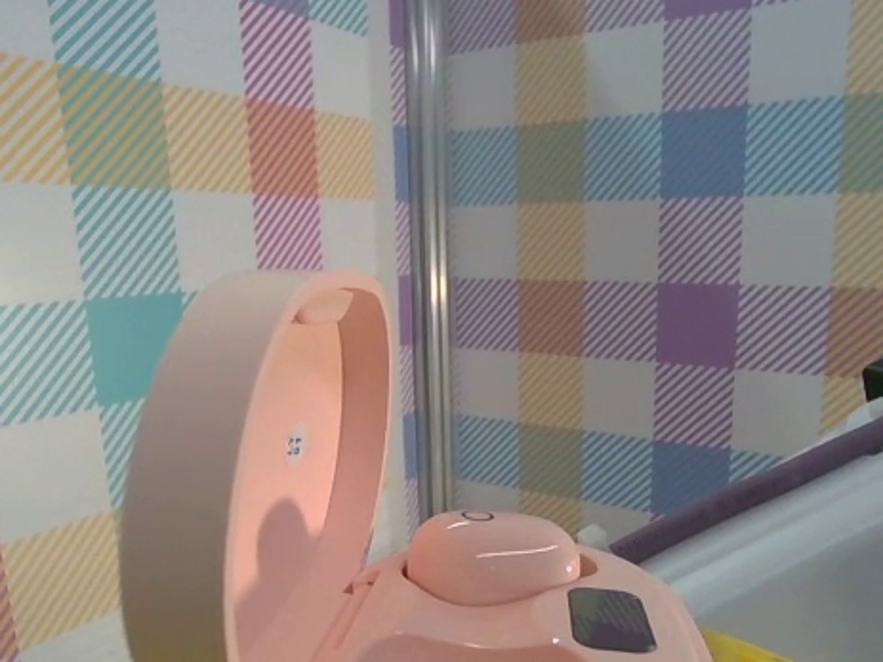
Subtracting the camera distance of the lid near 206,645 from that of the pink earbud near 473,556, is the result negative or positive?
Positive.
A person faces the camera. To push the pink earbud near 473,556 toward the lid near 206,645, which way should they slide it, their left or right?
Right.
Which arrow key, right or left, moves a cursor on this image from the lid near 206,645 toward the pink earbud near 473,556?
Right.
